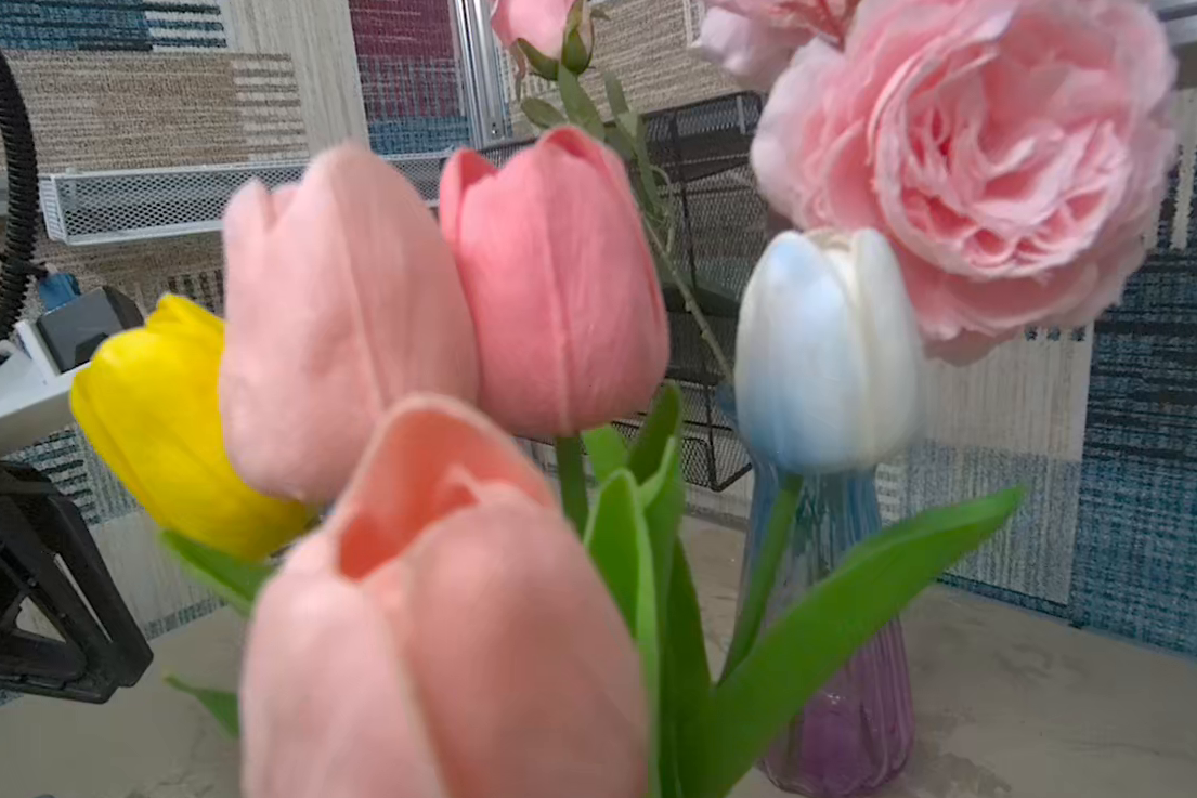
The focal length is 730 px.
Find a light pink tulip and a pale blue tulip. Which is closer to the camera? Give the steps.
Light pink tulip: at (348, 309), depth ~ 9.1 cm
Pale blue tulip: at (824, 340), depth ~ 12.8 cm
Depths: 9.1 < 12.8
Closer to the camera: light pink tulip
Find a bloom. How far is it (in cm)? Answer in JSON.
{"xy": [145, 407], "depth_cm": 11.5}
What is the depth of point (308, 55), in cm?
78.3
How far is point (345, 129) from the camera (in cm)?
82.1
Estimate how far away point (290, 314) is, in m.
0.091
